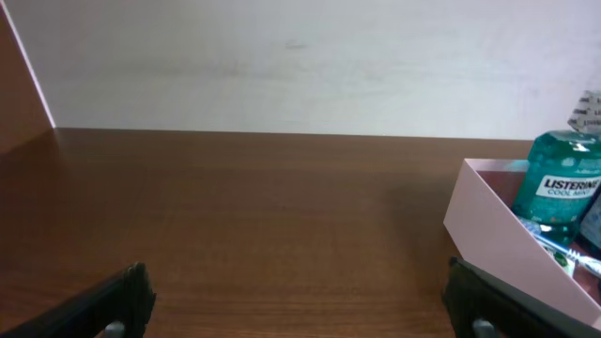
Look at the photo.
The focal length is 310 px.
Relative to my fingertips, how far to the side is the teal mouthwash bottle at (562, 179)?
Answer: It comes to 258 mm to the right.
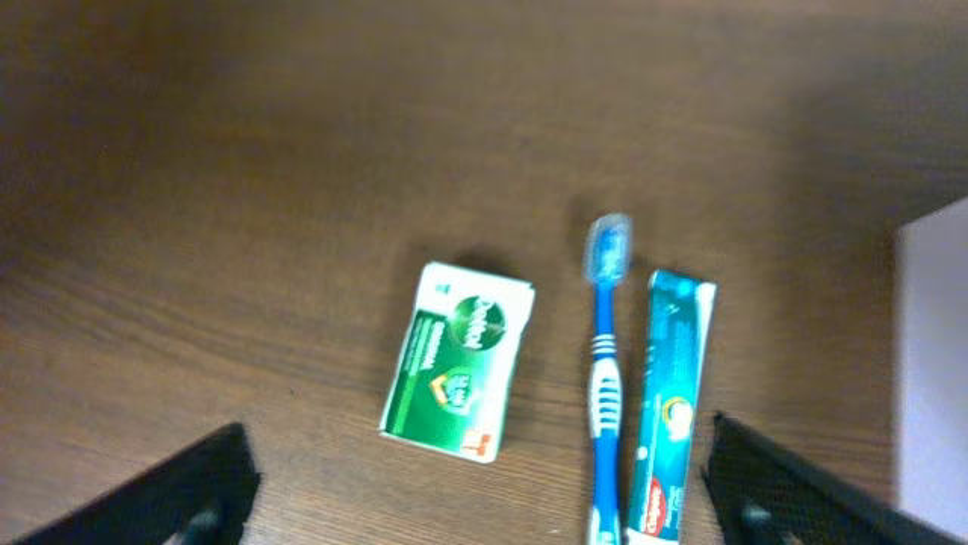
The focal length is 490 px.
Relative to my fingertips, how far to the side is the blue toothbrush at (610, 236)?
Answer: It comes to 66 mm to the right.
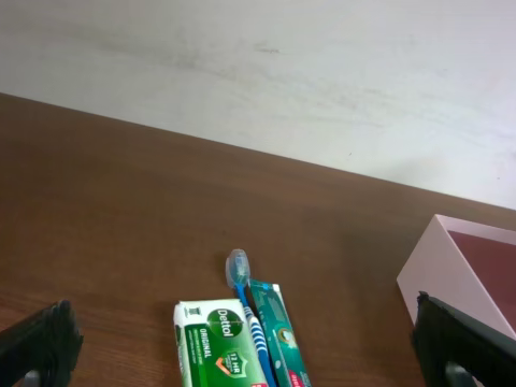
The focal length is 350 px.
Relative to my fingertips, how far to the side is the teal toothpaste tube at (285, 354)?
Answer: It comes to 28 mm to the right.
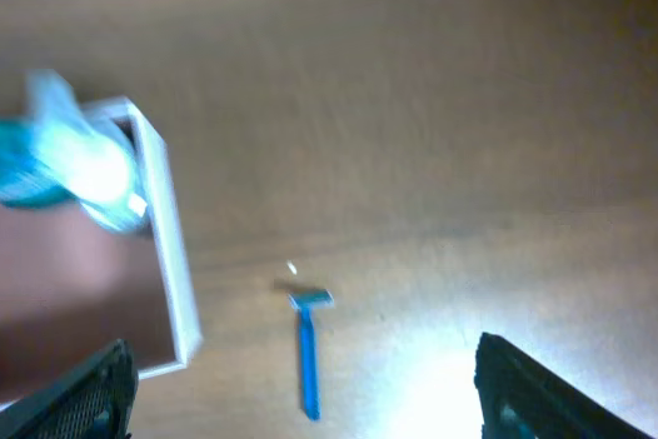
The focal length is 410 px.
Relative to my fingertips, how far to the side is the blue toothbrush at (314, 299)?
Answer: It comes to 21 mm to the right.
